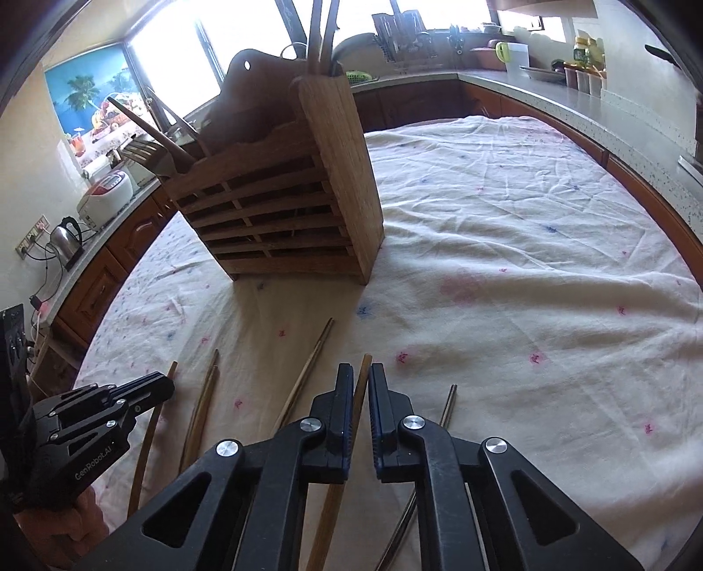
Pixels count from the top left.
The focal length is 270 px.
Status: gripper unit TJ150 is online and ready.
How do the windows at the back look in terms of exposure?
They are overexposed and look almost pure white.
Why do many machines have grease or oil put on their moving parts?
It reduces friction and wear so the parts move smoothly.
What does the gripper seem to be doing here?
Picking up chopsticks
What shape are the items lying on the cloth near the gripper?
They are long, thin and straight, like slender sticks.
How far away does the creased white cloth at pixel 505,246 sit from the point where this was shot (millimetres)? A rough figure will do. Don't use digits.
one hundred seventy-four millimetres
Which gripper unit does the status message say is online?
Unit TJ150
